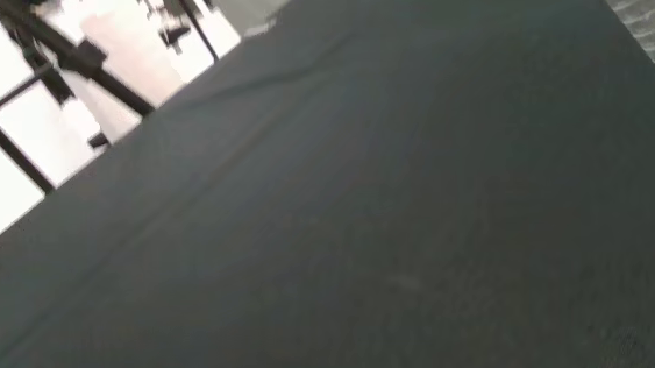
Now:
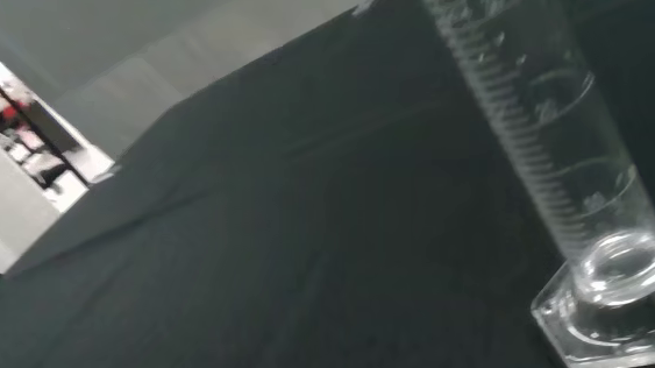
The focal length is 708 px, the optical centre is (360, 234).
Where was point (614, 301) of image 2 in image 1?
out of view
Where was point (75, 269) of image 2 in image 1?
[234, 108]
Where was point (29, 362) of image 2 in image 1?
[194, 181]
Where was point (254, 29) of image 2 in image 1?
out of view
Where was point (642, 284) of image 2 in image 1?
out of view
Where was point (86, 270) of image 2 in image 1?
[246, 110]
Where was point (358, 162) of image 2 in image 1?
[556, 37]
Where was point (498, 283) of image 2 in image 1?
out of view
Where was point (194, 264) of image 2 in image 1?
[366, 115]
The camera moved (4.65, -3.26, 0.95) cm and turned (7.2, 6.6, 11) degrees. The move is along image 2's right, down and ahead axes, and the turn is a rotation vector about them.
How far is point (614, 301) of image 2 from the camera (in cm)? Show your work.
In image 1: out of view, so can't triangulate
Estimated depth ≈ 19.8 cm
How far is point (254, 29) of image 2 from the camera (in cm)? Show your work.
In image 1: out of view, so can't triangulate
Estimated depth ≈ 186.4 cm
